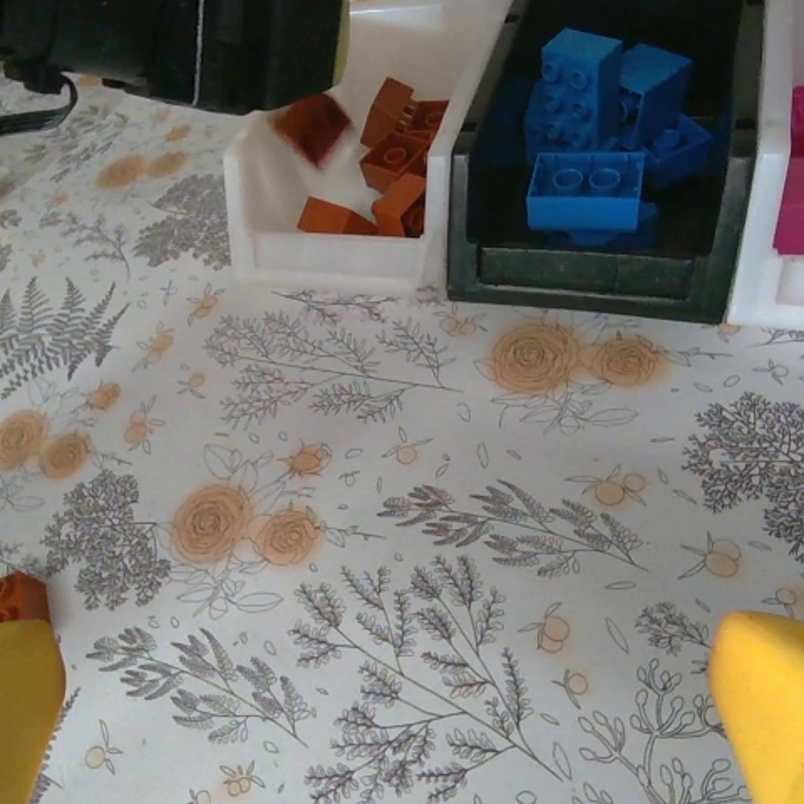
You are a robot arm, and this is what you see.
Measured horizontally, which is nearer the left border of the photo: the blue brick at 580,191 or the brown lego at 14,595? the brown lego
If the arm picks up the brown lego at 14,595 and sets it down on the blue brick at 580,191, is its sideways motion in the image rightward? yes
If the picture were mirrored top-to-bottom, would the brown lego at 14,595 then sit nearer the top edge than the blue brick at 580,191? yes
